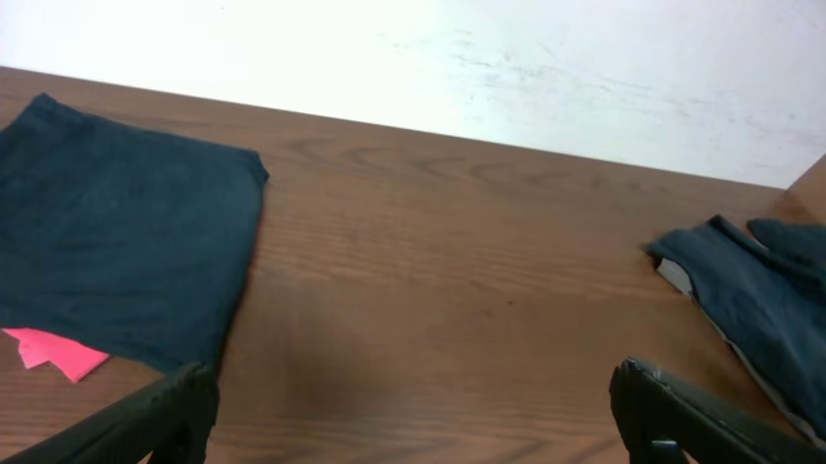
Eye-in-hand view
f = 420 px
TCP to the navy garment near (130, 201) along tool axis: 0.299 m.
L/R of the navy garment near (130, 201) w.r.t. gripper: Left.
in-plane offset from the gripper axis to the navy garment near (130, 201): 0.273 m left, then 0.076 m down.
